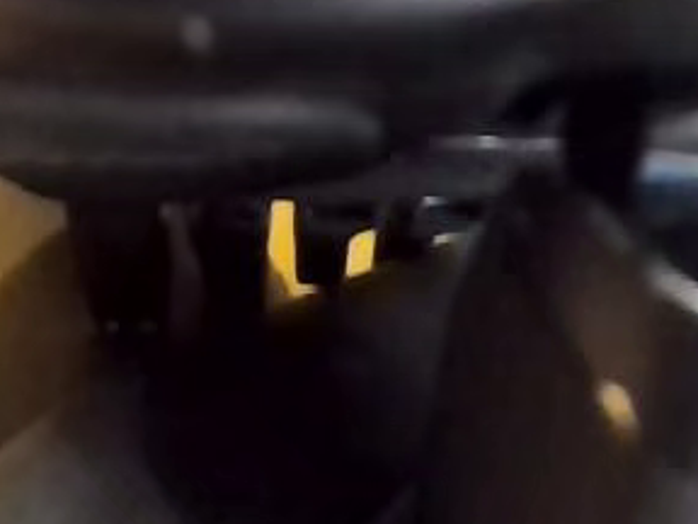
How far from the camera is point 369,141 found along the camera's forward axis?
83 millimetres

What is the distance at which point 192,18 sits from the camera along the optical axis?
0.222 ft

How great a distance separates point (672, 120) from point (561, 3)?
17mm

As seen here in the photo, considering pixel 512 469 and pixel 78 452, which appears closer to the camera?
pixel 512 469

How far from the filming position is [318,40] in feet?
0.229

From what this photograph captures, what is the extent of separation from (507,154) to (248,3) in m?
0.034

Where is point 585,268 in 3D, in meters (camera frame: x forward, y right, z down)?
(0.056, 0.017, 0.001)

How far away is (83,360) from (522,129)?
0.185ft

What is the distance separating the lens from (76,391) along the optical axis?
0.080m

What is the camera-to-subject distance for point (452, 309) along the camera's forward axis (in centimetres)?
7.1

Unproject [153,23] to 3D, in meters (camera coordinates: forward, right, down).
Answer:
(0.068, -0.018, -0.022)

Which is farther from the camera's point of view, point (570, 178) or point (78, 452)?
point (78, 452)

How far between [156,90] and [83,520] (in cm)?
6.1

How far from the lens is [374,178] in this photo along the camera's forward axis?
9.1 centimetres

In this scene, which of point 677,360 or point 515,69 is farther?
point 515,69

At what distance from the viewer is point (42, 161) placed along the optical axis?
0.256ft

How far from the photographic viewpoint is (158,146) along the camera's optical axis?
3.09 inches

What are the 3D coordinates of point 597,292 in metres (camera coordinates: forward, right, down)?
(0.054, 0.017, 0.002)

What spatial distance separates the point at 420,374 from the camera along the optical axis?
0.265ft

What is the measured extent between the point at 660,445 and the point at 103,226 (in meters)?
0.070

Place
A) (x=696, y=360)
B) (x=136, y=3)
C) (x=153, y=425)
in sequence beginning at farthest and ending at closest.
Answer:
(x=153, y=425) → (x=136, y=3) → (x=696, y=360)

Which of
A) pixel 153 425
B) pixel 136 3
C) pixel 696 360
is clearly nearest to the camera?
pixel 696 360

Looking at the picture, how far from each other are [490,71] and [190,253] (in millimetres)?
51
